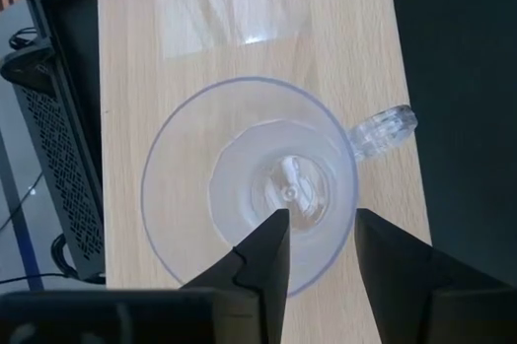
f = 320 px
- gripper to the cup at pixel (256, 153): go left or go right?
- left
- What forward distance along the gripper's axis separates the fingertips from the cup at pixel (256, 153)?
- 8.2 cm
